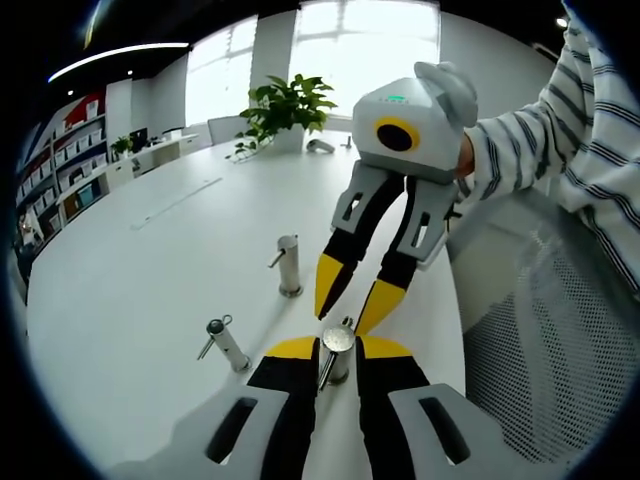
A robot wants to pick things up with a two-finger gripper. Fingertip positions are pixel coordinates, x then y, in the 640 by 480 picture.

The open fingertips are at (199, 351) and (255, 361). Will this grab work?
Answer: Yes

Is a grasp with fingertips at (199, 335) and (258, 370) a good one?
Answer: Yes

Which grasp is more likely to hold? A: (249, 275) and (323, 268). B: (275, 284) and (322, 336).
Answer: A

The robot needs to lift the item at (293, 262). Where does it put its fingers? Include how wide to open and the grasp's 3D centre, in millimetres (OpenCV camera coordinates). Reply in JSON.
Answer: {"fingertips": [[267, 252], [305, 288]], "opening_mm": 67, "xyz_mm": [-49, 23, 204]}

